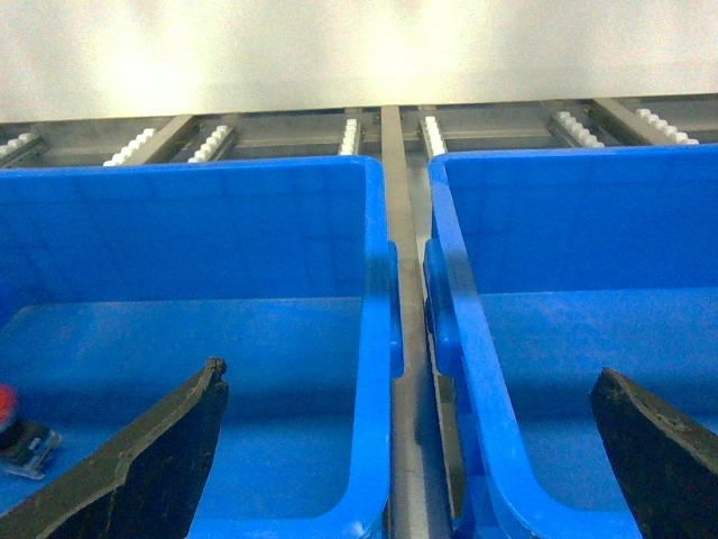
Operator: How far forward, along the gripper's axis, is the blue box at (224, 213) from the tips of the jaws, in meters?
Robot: 0.316
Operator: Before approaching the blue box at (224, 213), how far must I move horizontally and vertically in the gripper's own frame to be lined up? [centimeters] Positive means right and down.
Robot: -14.6, 8.9
